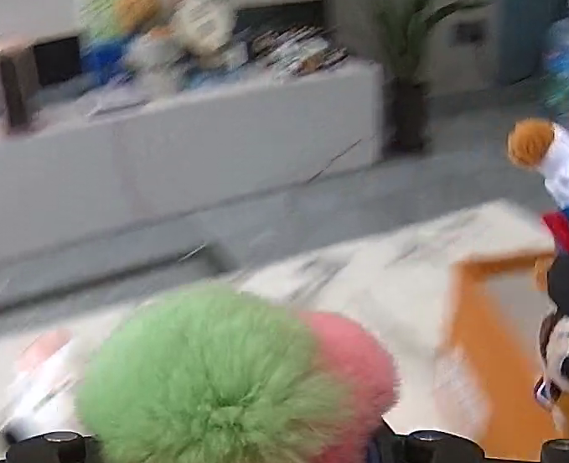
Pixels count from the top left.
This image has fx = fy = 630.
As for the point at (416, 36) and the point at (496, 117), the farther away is the point at (496, 117).
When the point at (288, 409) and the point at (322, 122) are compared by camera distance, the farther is the point at (322, 122).
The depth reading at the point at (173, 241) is 1.54 m.
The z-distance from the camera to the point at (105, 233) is 1.59 m.
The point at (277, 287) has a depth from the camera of 0.60 m.
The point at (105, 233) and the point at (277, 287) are 1.09 m apart.
